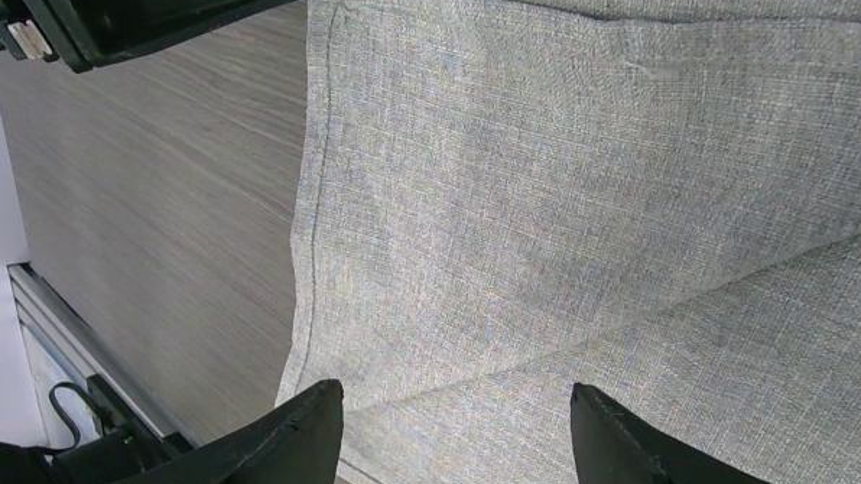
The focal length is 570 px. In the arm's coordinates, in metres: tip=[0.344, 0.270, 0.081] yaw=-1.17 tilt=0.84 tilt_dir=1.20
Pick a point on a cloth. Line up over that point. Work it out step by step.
Cloth: pixel (662, 213)
Where the gripper would land: (566, 336)
Gap right in the image ≈ 0.029 m
Gap up in the image ≈ 0.044 m
Image right, in the arm's axes = (cos(yaw), sin(yaw)) = (cos(-1.17), sin(-1.17)) = (0.390, -0.921)
Image up, in the arm's axes = (-sin(yaw), cos(yaw)) = (0.921, 0.390)
Move = gap right * image right + gap up * image up = 0.029 * (0.390, -0.921) + 0.044 * (0.921, 0.390) = (0.052, -0.010) m
Goal = tip + move = (0.344, 0.270) + (0.052, -0.010) = (0.396, 0.260) m
Distance to move = sqrt(0.052^2 + (-0.010)^2) = 0.053 m
Lined up before the move (within 0.02 m)? 0.053 >= 0.02, so no
